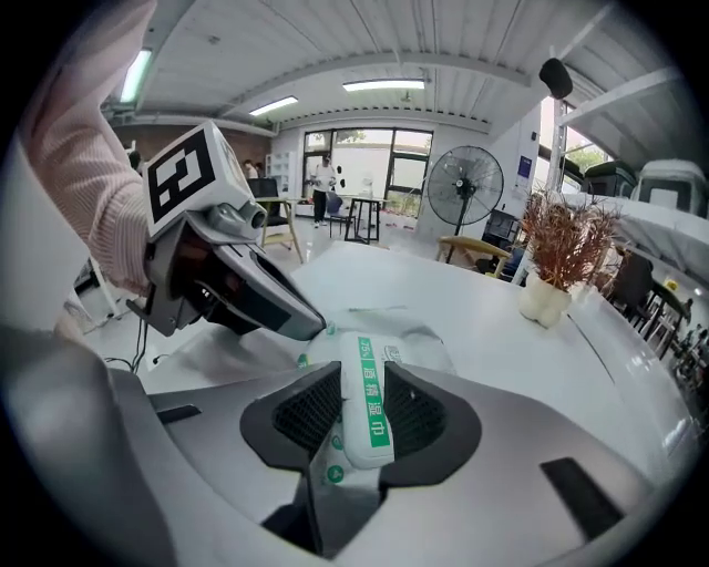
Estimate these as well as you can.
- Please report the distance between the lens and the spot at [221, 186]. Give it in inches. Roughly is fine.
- 3 in, roughly.
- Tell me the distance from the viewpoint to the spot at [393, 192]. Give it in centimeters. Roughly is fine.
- 379 cm.
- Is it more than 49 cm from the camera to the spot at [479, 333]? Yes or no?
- No.
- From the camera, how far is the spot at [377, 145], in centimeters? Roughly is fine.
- Roughly 340 cm.
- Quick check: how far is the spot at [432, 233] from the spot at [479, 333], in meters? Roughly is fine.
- About 3.71 m, straight-line.
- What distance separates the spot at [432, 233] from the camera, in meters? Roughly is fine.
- 3.46 m from the camera.
